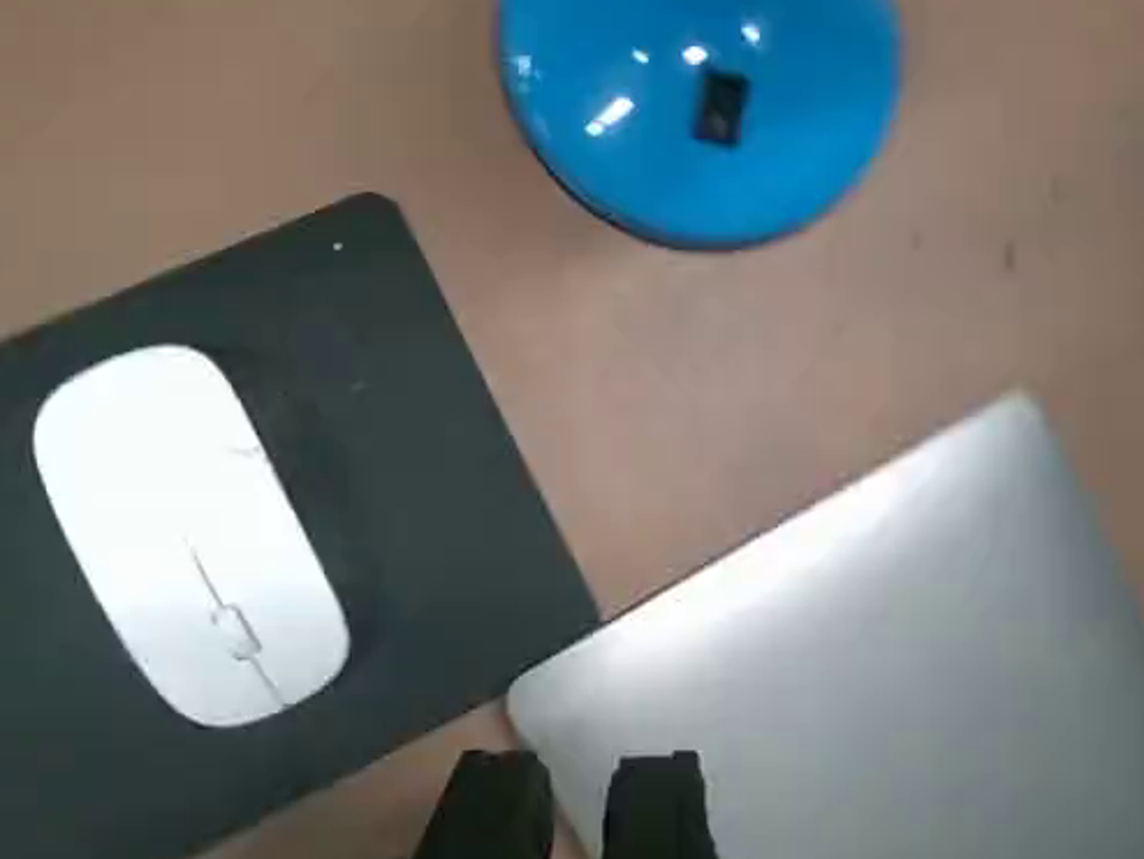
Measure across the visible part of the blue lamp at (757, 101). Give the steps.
Physical size ~ 13.1 cm
Edges: (510, 101), (895, 101)
Size in the image = 895 - 510 = 385 px
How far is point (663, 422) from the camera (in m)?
0.299
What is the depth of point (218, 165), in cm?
27.7
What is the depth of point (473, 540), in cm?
28.5
